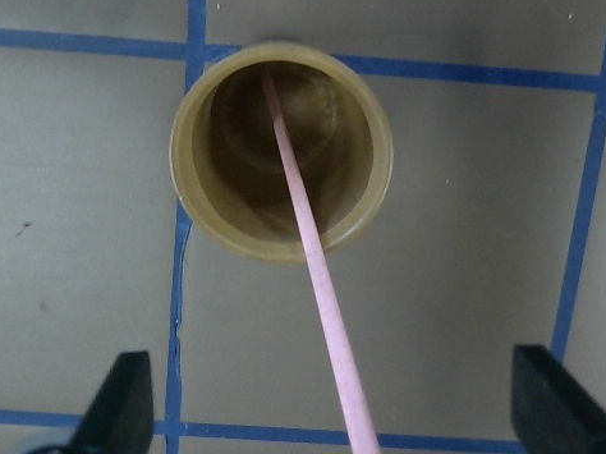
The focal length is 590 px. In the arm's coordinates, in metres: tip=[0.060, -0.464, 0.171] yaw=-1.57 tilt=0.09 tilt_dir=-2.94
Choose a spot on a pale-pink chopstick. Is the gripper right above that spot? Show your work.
Pale-pink chopstick: pixel (348, 380)
Spot straight below the gripper: (314, 279)
Gap right in the image ~ 0.007 m
Gap up in the image ~ -0.018 m
Image right, in the arm's axes = (cos(yaw), sin(yaw)) = (cos(-1.57), sin(-1.57)) = (0.001, -1.000)
Image up, in the arm's axes = (-sin(yaw), cos(yaw)) = (1.000, 0.001)
Move = gap right * image right + gap up * image up = 0.007 * (0.001, -1.000) + (-0.018) * (1.000, 0.001) = (-0.018, -0.007) m
Target = tip + move = (0.060, -0.464) + (-0.018, -0.007) = (0.042, -0.471) m
Length of the move = sqrt((-0.018)**2 + (-0.007)**2) = 0.019 m
Lined up (within 0.02 m)? 0.019 < 0.02, so yes
